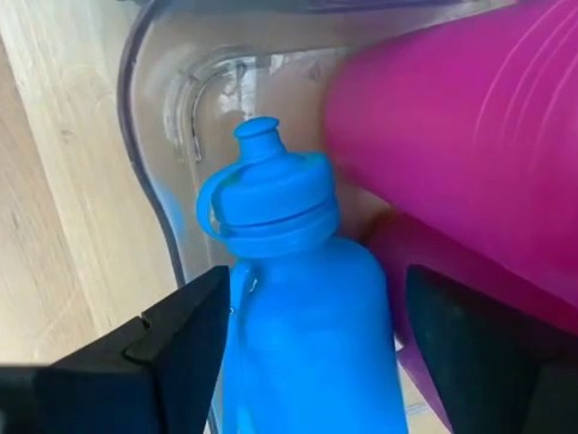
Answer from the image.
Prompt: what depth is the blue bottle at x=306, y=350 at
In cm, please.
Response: 11.2

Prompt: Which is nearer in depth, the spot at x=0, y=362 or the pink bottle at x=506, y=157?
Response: pink bottle at x=506, y=157

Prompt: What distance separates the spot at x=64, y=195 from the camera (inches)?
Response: 6.1

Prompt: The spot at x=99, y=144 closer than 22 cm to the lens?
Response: Yes.

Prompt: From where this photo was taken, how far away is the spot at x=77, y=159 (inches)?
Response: 6.0

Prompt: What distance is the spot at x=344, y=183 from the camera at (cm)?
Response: 16.0

